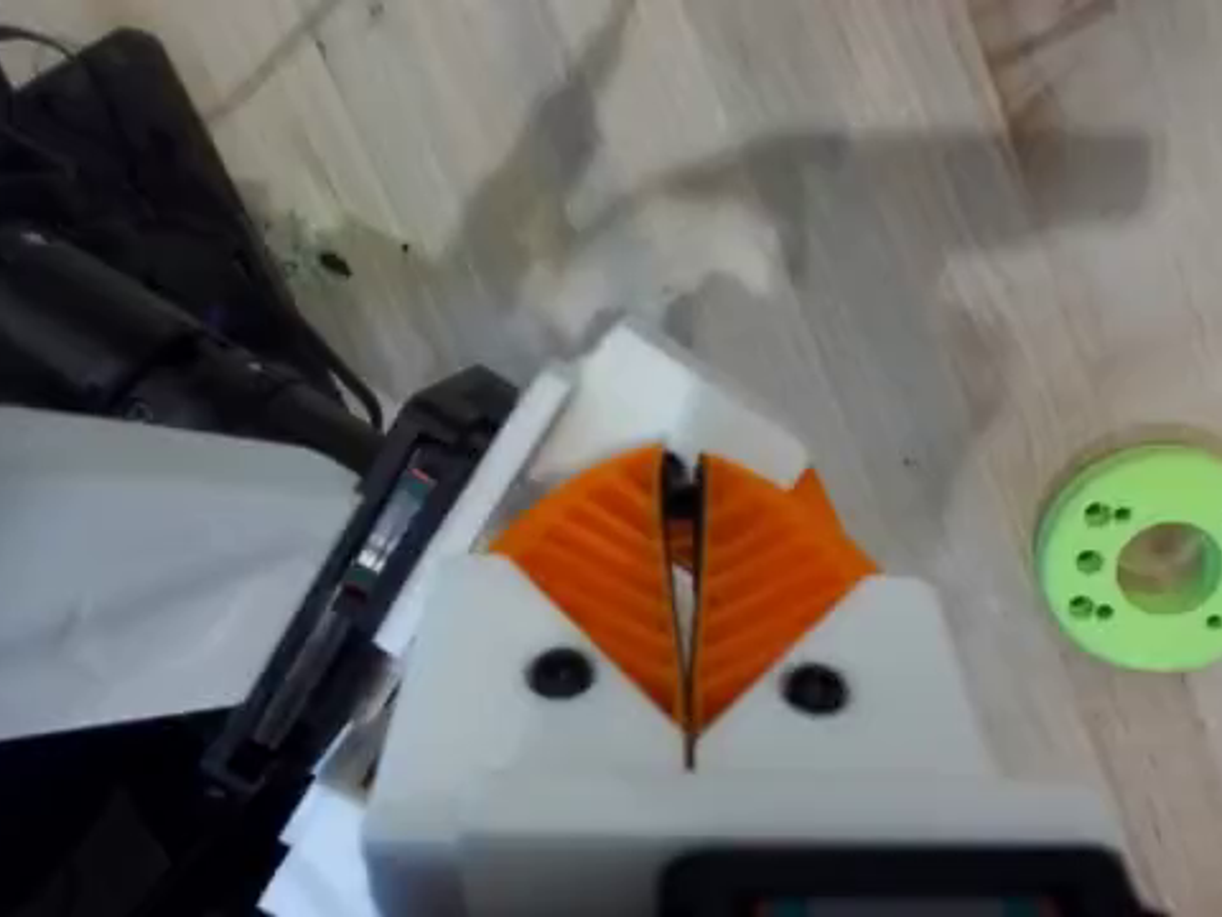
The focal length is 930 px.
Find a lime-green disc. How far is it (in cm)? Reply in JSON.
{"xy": [1162, 556], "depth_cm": 36.8}
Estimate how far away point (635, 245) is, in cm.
36.9
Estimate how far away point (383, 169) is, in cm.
37.5
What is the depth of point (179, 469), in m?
0.164
